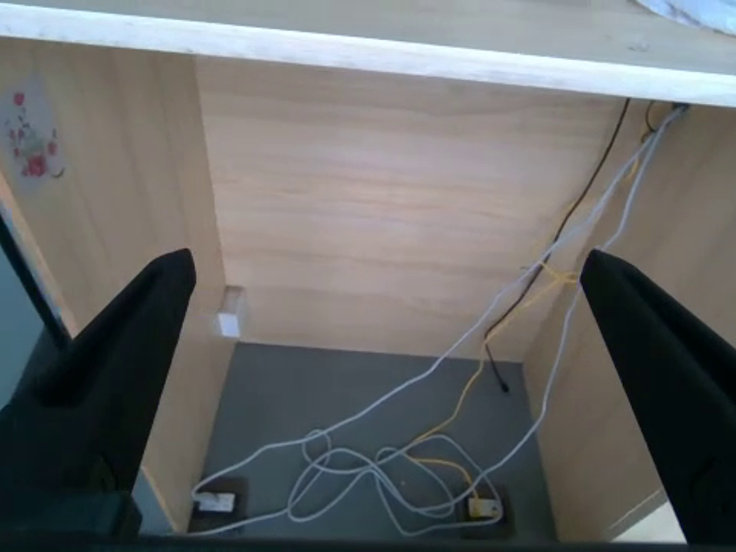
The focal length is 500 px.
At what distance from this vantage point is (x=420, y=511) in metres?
1.039

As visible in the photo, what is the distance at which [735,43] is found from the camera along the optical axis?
332 mm

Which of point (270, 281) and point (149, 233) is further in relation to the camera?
point (270, 281)

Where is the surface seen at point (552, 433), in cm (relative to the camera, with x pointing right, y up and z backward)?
(38.9, -33.2, -109.0)

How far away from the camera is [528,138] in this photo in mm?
865

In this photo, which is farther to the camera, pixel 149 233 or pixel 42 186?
pixel 149 233

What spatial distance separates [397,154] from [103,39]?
651 millimetres

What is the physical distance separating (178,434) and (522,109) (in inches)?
30.45

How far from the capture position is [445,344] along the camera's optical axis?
4.120 ft

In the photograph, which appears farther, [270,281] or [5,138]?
[270,281]

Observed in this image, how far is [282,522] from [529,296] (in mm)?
687

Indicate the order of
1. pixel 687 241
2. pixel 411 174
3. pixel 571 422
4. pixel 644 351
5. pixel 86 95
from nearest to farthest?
pixel 644 351 < pixel 86 95 < pixel 687 241 < pixel 411 174 < pixel 571 422

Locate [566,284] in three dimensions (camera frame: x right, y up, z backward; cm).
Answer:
(41.2, -1.8, -108.0)

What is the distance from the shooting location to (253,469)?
3.462 feet

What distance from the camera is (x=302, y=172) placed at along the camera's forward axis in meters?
0.911

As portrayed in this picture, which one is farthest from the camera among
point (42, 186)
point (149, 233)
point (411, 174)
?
point (411, 174)

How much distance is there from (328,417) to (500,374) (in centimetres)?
42.7

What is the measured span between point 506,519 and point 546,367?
32.8 cm

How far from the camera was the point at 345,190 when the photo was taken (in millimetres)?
938

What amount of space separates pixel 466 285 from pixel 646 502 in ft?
1.652

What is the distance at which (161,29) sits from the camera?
263 millimetres

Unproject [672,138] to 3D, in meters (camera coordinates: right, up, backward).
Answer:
(0.461, 0.208, -0.793)

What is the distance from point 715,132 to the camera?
714mm
